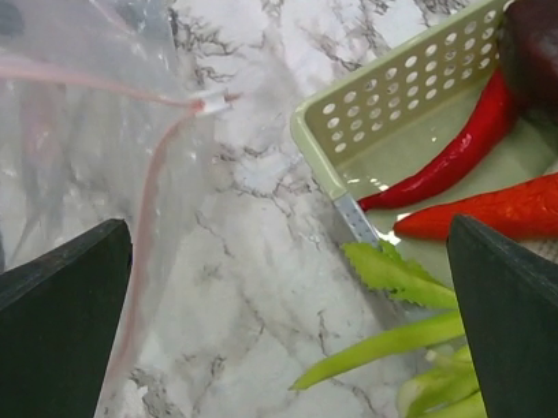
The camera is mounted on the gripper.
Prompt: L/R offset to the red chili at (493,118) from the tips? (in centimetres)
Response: right: 12.6 centimeters

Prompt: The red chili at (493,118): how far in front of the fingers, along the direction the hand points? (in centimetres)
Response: about 16.3 centimeters

